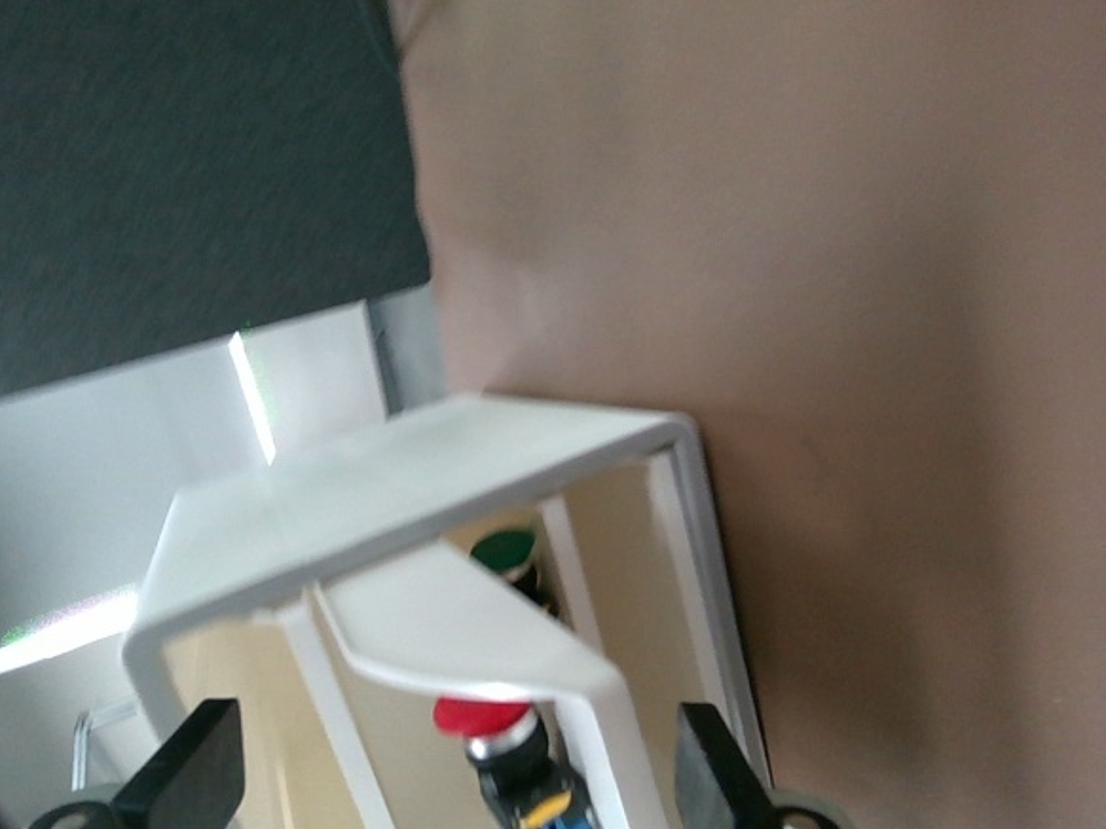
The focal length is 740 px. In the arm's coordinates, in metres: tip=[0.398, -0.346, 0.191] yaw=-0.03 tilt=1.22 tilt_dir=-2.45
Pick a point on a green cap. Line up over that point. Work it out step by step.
Green cap: at (503, 552)
Where the gripper would land: (1040, 461)
Offset right in the image ~ -0.170 m
Offset up in the image ~ -0.166 m
Image right, in the arm's axes = (cos(yaw), sin(yaw)) = (cos(-0.03), sin(-0.03)) = (1.000, -0.030)
Image up, in the arm's axes = (-sin(yaw), cos(yaw)) = (0.030, 1.000)
Move = offset right * image right + offset up * image up = -0.170 * (1.000, -0.030) + (-0.166) * (0.030, 1.000) = (-0.175, -0.161) m
Target = tip + move = (0.398, -0.346) + (-0.175, -0.161) = (0.223, -0.507) m
Length of the move = sqrt((-0.175)**2 + (-0.161)**2) = 0.238 m
Lined up before moving (within 0.02 m)? 0.238 >= 0.02, so no
